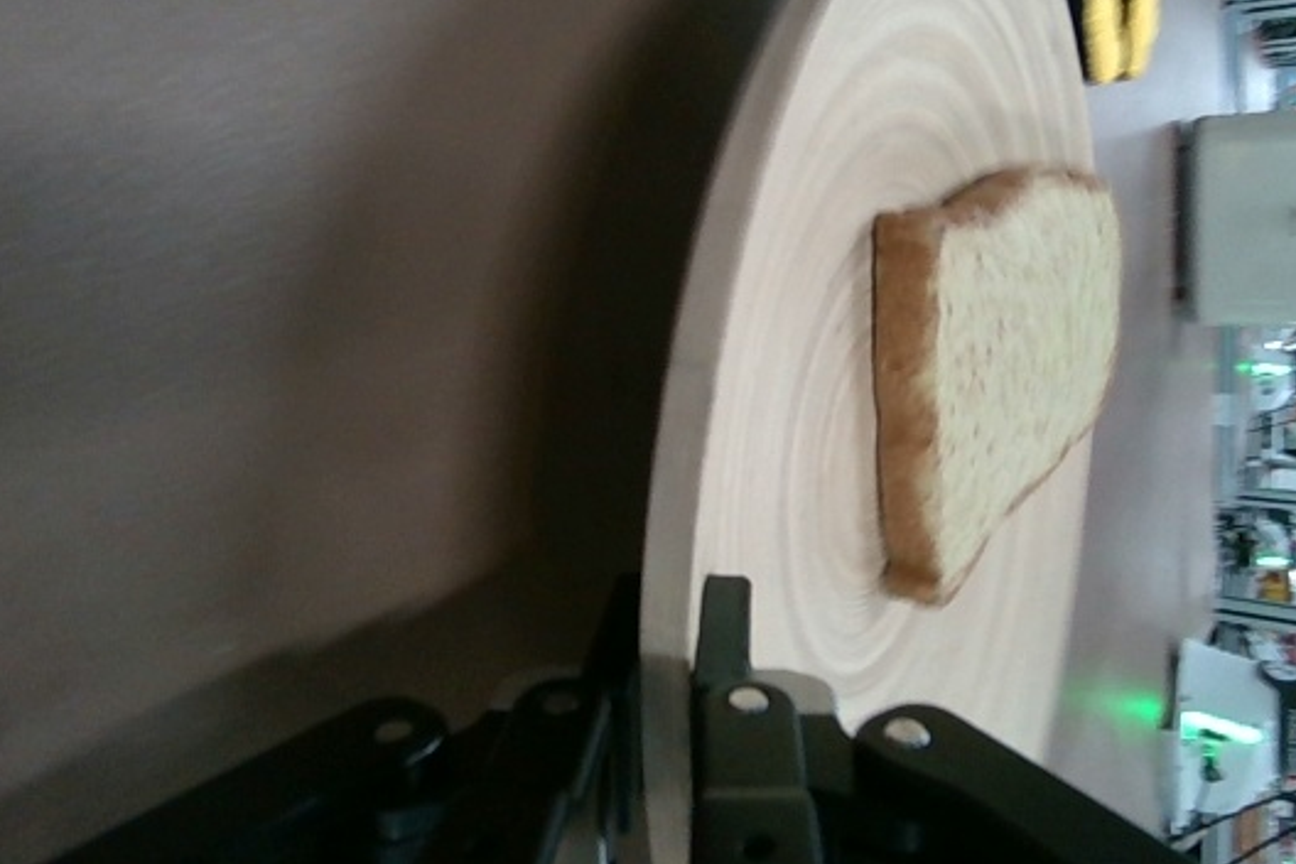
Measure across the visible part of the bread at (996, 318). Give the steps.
Real size ≈ 11.1 cm
Opposite edges: (996, 175), (996, 528)
Size in pixels = 528 - 175 = 353 px
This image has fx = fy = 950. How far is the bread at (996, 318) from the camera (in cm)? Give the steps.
Distance from the camera = focal length · real size / size in pixels = 950 · 11.1 / 353 = 29.9 cm
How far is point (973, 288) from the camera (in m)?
0.268
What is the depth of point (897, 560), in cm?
27.4
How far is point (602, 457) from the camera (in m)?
0.188
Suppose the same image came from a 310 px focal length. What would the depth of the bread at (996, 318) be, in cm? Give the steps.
Distance from the camera = focal length · real size / size in pixels = 310 · 11.1 / 353 = 9.7 cm
